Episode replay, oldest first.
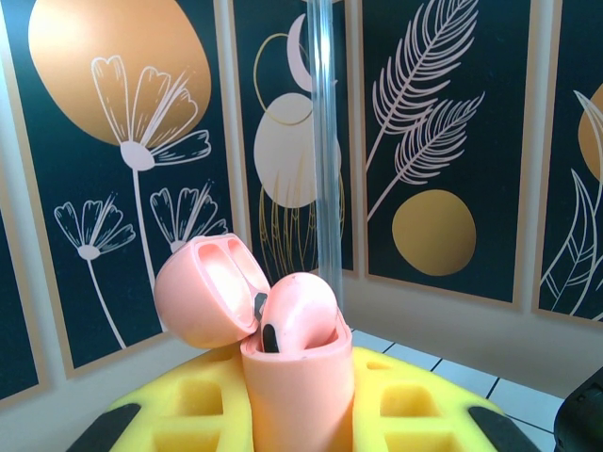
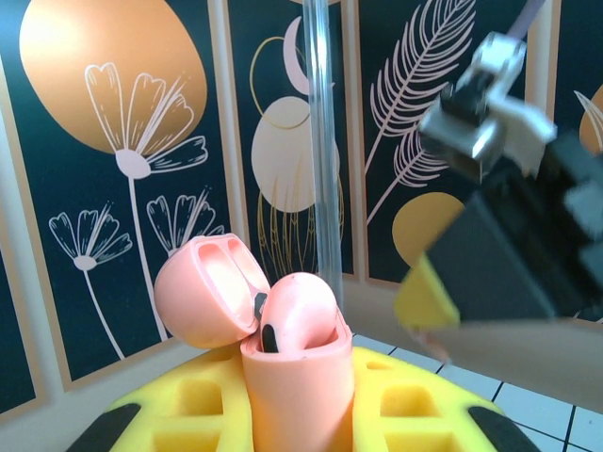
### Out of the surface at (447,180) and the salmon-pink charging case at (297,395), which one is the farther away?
The surface at (447,180), I'd say.

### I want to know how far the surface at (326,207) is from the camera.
Roughly 893 mm from the viewpoint.

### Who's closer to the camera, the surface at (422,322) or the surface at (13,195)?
Looks like the surface at (422,322).

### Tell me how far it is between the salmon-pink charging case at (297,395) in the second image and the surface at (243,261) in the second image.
roughly 37 mm

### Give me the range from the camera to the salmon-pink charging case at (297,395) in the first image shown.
64 mm from the camera.

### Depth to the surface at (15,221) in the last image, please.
It's roughly 462 mm from the lens.

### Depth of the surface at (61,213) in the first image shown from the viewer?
Its depth is about 505 mm.

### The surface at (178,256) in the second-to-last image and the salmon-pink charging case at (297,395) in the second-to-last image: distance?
It's about 35 mm.

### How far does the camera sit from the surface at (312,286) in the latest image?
It's roughly 73 mm from the lens.

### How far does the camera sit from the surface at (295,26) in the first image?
Around 795 mm.

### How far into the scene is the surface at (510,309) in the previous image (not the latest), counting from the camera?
Around 683 mm.

